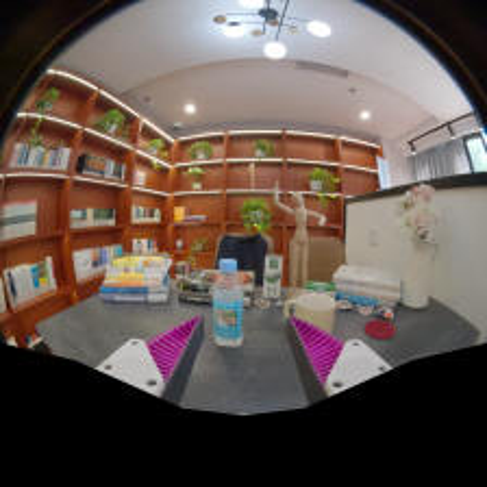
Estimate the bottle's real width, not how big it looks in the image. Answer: 0.051 m
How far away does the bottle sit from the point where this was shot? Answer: 0.326 m
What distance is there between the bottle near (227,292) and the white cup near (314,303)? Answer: 0.190 m
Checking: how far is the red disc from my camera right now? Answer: 0.329 m
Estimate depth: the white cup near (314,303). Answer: 0.374 m
